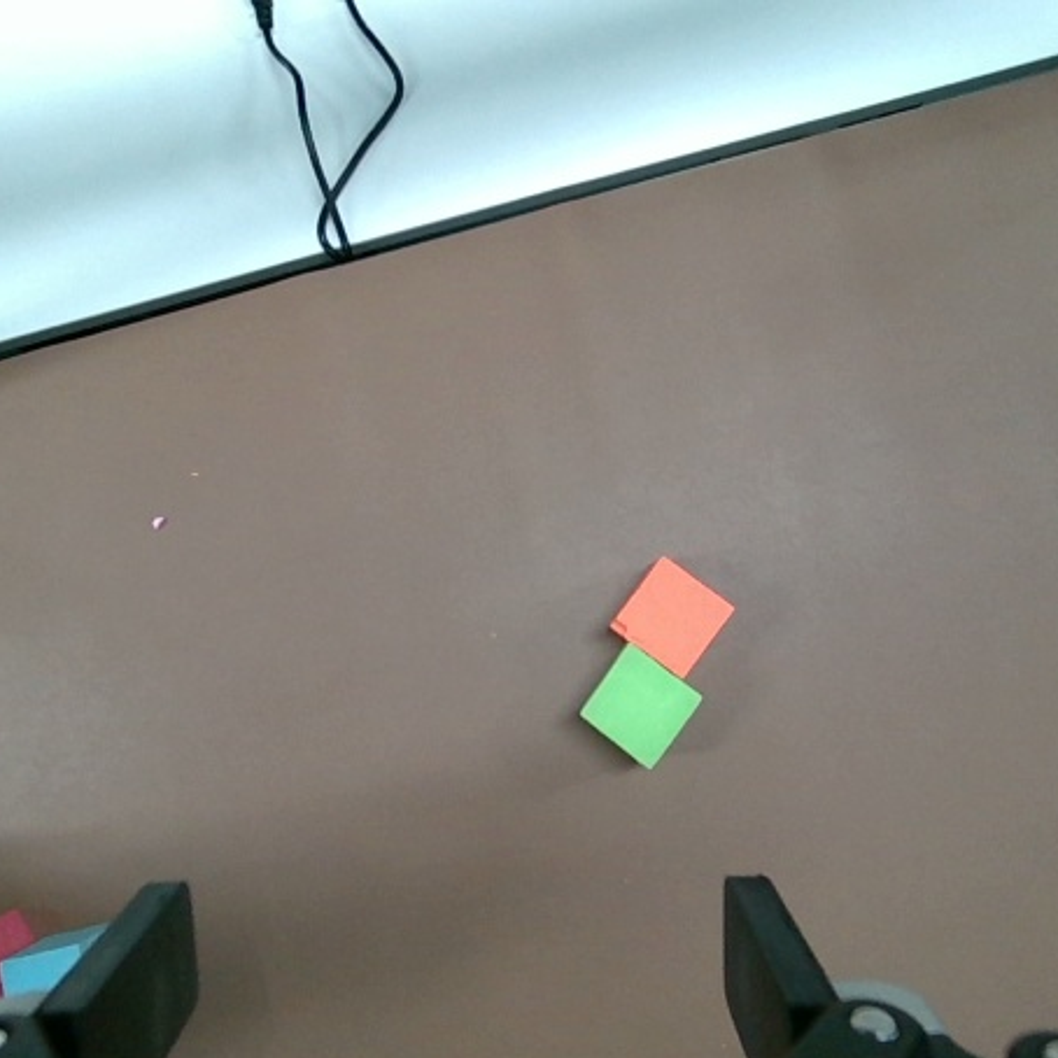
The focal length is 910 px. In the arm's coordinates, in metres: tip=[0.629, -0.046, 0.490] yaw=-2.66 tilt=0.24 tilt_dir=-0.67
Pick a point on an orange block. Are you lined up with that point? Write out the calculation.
Orange block: at (672, 616)
Spot straight below the gripper: (567, 712)
Error right in the image ≈ 0.073 m
Error up in the image ≈ 0.066 m
Image right, in the arm's axes = (cos(yaw), sin(yaw)) = (cos(-2.66), sin(-2.66)) = (-0.886, -0.463)
Image up, in the arm's axes = (-sin(yaw), cos(yaw)) = (0.463, -0.886)
Move = error right · image right + error up · image up = 0.073 · (-0.886, -0.463) + 0.066 · (0.463, -0.886) = (-0.034, -0.092) m
Target = tip + move = (0.629, -0.046) + (-0.034, -0.092) = (0.595, -0.138) m
Length of the move = √((-0.034)² + (-0.092)²) = 0.098 m
Lined up (within 0.02 m)? 0.098 ≥ 0.02, so no
